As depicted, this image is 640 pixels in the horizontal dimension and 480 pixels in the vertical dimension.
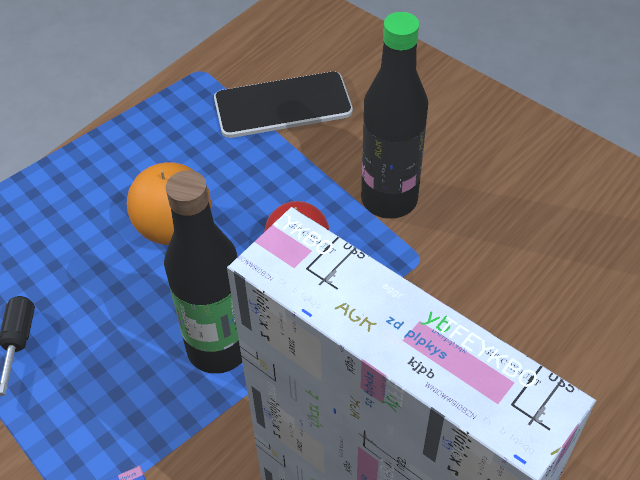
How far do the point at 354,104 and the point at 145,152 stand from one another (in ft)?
0.793

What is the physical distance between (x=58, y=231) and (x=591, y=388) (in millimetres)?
546

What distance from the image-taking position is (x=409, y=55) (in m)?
0.807

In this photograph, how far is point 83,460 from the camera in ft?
2.643

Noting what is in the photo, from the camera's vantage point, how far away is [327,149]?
1.021m

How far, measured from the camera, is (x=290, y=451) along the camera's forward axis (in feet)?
2.257

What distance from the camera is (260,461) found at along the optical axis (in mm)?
757

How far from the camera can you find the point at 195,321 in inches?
30.90

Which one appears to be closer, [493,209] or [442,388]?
[442,388]

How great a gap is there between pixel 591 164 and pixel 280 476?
19.43 inches

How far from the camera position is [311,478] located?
2.287ft

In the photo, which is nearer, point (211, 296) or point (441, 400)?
point (441, 400)

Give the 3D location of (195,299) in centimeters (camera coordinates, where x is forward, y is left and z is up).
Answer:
(75.7, 10.1, -4.8)

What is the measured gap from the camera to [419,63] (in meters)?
1.102

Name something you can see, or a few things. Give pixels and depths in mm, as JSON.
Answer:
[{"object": "bottle", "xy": [201, 276], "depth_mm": 738}]

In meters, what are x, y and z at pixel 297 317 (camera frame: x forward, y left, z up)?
(0.522, 0.013, -0.043)

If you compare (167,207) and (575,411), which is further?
(167,207)
